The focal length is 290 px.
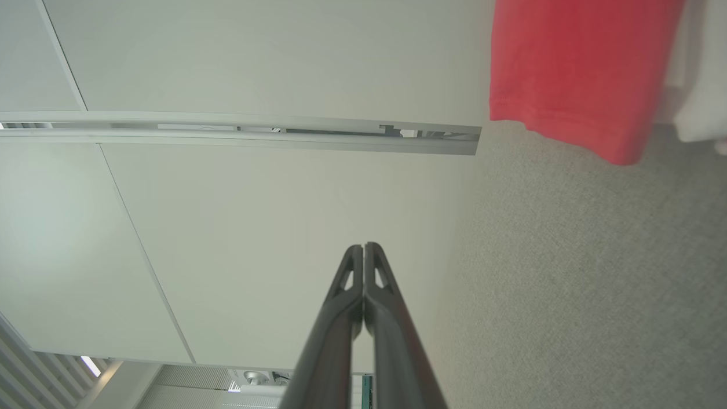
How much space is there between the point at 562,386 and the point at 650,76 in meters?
0.202

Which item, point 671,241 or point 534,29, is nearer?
point 671,241

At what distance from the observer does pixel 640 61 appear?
12.9cm

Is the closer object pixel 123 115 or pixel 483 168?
pixel 483 168

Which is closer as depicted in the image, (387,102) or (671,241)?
(671,241)

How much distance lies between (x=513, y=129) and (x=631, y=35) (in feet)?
0.522

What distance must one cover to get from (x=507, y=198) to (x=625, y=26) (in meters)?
0.175

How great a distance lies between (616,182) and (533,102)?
0.245 ft

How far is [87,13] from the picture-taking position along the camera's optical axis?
20.69 inches

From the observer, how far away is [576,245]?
0.192 metres

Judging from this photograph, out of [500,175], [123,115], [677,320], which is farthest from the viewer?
[123,115]

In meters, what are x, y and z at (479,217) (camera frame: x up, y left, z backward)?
(-0.016, -0.143, -0.351)

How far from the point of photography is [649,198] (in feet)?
0.471

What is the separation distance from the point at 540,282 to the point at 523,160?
0.110 m

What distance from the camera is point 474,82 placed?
657 mm

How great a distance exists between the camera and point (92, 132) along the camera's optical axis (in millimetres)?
615

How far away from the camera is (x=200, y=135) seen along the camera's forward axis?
625mm

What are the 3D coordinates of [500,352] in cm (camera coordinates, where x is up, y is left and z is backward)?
(-15.1, -14.0, -27.9)

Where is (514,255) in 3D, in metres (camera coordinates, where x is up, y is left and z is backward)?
(-0.048, -0.143, -0.268)

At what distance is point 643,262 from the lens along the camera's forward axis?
0.475 feet

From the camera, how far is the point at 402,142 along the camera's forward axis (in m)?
0.637

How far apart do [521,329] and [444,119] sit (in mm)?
503

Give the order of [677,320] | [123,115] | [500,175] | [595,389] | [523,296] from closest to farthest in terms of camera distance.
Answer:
[677,320], [595,389], [523,296], [500,175], [123,115]
